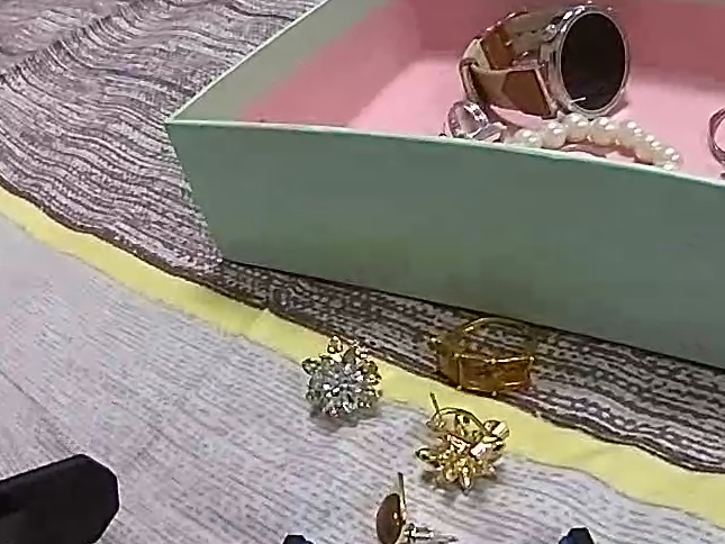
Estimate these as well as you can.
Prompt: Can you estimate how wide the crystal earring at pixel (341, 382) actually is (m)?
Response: Approx. 0.02 m

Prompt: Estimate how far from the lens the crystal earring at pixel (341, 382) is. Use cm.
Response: Approx. 15 cm

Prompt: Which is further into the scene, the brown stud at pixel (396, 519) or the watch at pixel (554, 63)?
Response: The watch

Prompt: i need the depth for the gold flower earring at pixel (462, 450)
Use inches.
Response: Approx. 6 in

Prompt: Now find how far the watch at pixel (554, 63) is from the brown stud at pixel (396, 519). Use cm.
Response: Approx. 15 cm

